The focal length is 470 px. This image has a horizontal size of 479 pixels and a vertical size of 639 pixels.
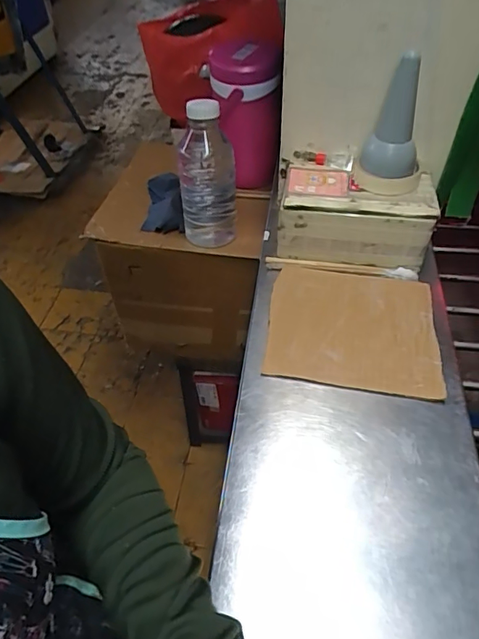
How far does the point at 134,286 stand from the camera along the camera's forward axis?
882mm

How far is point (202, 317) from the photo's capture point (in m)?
0.905

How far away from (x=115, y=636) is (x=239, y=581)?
0.111 meters

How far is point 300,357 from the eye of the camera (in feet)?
1.720

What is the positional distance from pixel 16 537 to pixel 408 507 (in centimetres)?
32.3

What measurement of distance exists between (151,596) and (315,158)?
56.2 centimetres

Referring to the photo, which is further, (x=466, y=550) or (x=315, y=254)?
(x=315, y=254)

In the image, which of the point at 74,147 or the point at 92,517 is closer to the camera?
the point at 92,517

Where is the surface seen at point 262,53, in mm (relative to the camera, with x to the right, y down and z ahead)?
(36, -424, 747)

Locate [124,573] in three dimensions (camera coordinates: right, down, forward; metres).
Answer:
(-0.071, 0.157, 0.291)

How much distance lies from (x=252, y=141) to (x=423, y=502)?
0.636 metres

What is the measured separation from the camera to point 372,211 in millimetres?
581

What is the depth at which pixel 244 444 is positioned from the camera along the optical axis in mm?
458

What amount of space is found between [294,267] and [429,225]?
175 mm

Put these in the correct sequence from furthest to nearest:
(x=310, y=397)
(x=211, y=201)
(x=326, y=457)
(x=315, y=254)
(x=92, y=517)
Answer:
(x=211, y=201) → (x=315, y=254) → (x=310, y=397) → (x=326, y=457) → (x=92, y=517)

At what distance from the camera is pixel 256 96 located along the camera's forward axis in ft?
2.404

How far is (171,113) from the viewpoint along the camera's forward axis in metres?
0.950

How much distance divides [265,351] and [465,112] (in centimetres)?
41.2

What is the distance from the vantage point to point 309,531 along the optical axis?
40.6cm

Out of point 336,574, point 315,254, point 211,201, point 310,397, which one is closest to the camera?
point 336,574

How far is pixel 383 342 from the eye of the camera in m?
0.532

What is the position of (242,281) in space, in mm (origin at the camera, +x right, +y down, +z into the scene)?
(6, -65, 806)

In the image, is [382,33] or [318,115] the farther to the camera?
[318,115]
